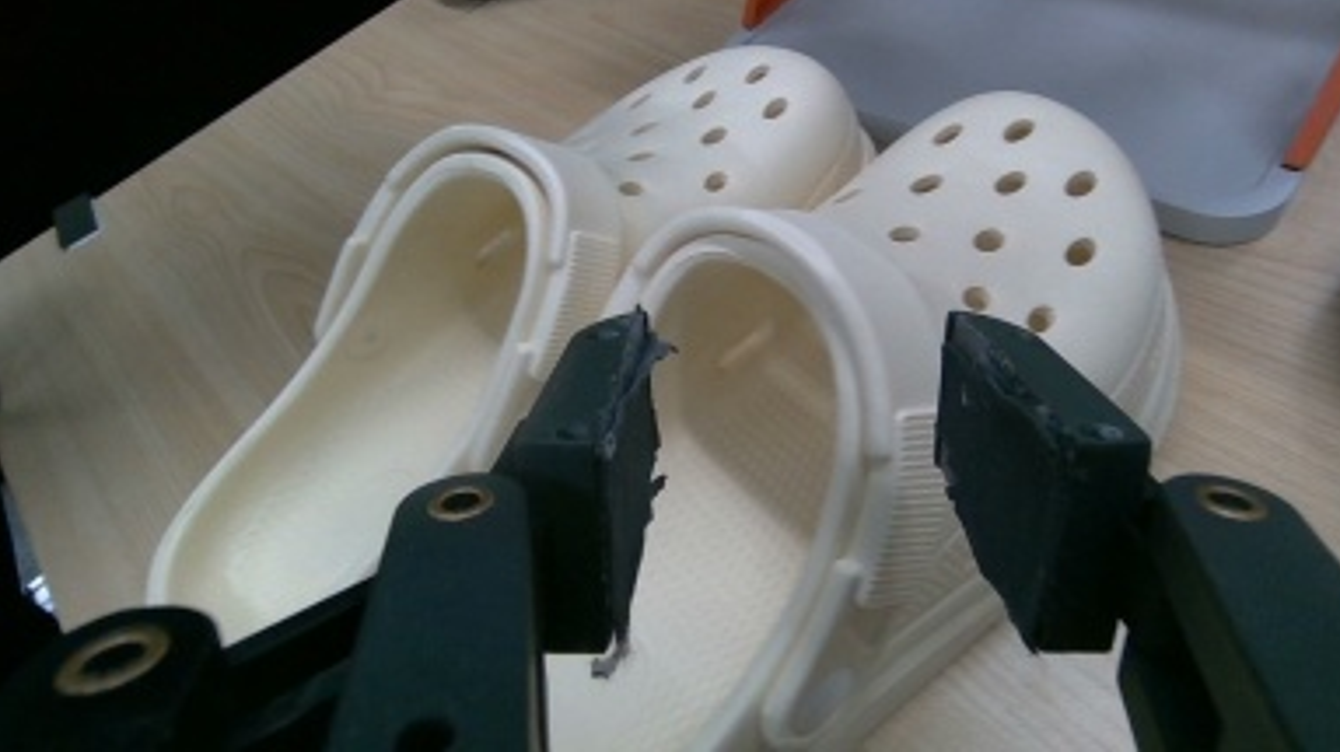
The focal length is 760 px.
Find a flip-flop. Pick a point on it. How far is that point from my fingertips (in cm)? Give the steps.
Where the fingertips would meet: pixel (796, 376), depth ~ 11.2 cm
Flip-flop: pixel (425, 341), depth ~ 24.5 cm
Ahead = object depth - fingertip depth = 24.5 - 11.2 = 13.3 cm
Right of the fingertips ~ -10.9 cm
Down from the fingertips ~ -0.3 cm
Distance = sqrt(ahead**2 + right**2 + down**2) = sqrt(13.3**2 + (-10.9)**2 + (-0.3)**2) = 17.2 cm
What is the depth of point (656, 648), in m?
0.199
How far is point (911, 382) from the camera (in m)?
0.136
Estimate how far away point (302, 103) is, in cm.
45.1
